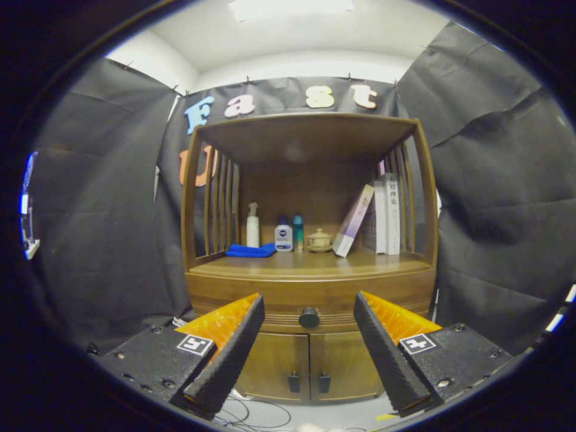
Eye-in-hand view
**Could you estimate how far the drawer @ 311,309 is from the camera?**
0.339 metres

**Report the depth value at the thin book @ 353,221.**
0.529 metres

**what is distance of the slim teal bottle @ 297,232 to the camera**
0.690 metres

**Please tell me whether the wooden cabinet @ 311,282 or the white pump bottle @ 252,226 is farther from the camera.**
the white pump bottle

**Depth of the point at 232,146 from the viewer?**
0.573 metres

